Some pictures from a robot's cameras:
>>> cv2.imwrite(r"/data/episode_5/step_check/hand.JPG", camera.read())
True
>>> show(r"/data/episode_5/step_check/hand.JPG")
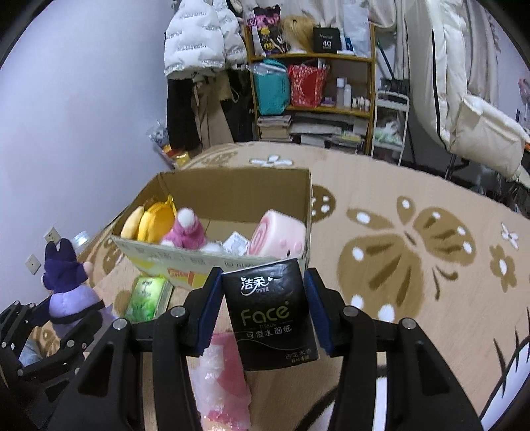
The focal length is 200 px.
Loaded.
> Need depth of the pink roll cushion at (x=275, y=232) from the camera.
The depth is 22.5 cm.
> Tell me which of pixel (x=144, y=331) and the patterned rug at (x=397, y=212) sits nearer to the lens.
Pixel (x=144, y=331) sits closer.
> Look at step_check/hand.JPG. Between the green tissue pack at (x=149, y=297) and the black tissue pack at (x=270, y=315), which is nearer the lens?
Should be the black tissue pack.
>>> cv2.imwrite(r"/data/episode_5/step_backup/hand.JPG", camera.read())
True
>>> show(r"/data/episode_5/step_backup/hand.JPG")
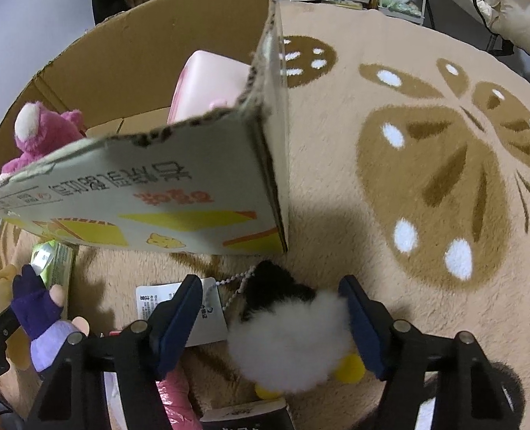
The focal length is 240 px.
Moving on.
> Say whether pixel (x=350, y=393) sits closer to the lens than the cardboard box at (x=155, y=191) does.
no
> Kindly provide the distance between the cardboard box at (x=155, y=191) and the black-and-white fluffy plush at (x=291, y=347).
7.7 cm or so.
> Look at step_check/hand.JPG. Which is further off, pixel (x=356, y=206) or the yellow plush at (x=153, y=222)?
It's pixel (x=356, y=206).
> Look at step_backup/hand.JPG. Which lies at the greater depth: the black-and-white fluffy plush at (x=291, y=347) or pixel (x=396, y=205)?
Pixel (x=396, y=205) is more distant.
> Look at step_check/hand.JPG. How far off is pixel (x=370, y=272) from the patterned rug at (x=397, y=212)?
Approximately 16.1 cm.
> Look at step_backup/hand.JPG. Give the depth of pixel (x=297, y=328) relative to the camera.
8.9 cm, roughly.
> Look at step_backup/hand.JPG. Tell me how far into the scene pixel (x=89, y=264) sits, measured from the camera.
I'd estimate 15.4 cm.
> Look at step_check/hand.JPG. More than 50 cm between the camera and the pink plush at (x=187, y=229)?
no
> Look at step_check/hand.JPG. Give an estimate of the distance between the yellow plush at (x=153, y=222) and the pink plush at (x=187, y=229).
About 5.9 cm apart.
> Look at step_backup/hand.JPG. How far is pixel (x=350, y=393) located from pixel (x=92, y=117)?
roughly 33.3 cm
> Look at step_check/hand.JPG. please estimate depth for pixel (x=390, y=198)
Somewhere near 36.8 cm.
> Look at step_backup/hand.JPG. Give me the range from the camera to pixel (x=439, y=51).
Approximately 21.3 cm.
